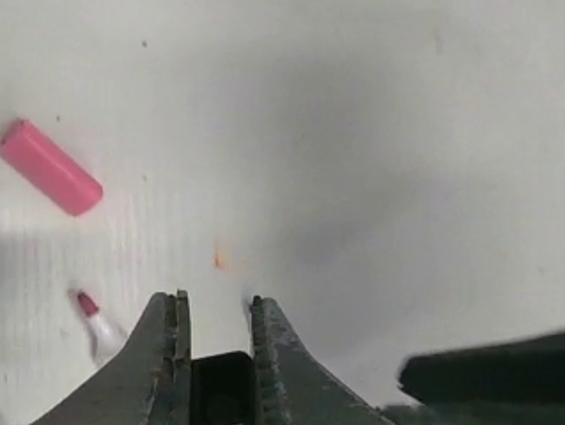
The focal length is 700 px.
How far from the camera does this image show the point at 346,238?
0.920 ft

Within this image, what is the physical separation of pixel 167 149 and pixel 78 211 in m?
0.039

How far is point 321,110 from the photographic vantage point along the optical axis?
0.885 ft

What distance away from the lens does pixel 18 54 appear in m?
0.191

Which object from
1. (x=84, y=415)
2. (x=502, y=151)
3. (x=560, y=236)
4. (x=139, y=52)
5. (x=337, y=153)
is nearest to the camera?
(x=84, y=415)

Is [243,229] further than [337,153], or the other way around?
[337,153]

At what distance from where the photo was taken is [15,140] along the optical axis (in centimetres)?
18.5

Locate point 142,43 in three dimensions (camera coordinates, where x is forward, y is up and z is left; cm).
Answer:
(21.8, 5.3, 4.4)

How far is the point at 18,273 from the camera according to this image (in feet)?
0.630

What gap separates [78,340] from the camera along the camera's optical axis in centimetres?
20.5

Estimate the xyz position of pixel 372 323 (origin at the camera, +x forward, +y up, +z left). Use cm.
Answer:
(29.2, -4.6, -3.7)

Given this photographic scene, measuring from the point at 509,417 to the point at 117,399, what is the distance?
5.40 inches

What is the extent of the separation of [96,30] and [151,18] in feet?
0.067

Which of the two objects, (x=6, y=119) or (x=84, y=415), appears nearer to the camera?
(x=84, y=415)

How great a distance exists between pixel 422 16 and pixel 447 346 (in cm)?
14.9

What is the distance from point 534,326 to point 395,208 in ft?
0.428

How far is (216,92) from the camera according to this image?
237 millimetres

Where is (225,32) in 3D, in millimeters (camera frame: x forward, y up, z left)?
(239, 62, 20)

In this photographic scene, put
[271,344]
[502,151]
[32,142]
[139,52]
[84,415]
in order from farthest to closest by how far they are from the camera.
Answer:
[502,151] > [139,52] > [32,142] > [271,344] > [84,415]

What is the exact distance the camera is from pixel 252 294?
25.0 centimetres

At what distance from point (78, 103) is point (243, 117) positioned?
0.204 ft

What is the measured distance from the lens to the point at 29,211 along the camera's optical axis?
0.194 meters
